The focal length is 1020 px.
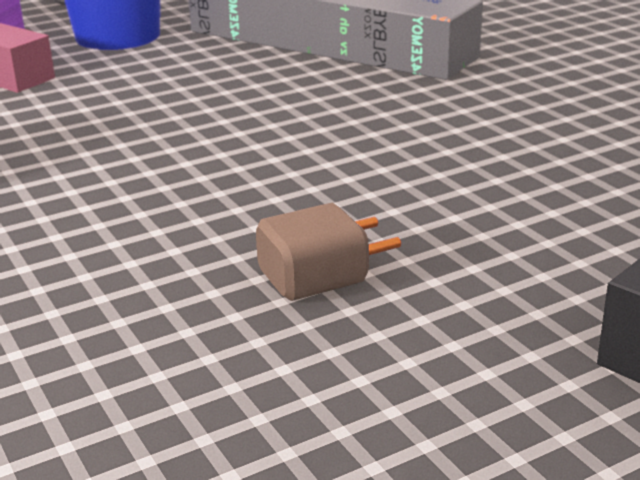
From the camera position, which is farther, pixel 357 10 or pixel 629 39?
pixel 629 39

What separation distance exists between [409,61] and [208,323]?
274 mm

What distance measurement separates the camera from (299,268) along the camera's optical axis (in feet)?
1.224

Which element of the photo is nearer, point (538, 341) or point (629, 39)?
point (538, 341)

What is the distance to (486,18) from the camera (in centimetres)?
68.6

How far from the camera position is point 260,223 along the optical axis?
391 mm

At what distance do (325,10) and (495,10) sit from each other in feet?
0.494

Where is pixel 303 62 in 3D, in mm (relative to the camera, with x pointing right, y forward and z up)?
(-10, 617, 108)

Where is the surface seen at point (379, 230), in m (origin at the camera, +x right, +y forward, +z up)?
(0.025, 0.431, 0.004)

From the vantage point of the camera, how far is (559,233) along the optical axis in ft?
1.395

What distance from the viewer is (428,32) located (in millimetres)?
578

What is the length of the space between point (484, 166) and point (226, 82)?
17.9 cm

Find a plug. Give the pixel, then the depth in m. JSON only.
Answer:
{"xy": [316, 250], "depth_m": 0.374}

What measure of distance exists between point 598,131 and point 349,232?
195mm

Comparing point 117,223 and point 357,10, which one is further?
point 357,10

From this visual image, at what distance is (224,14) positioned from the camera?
2.142 ft

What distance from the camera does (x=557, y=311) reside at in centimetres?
37.4

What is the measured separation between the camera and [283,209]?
45.0cm
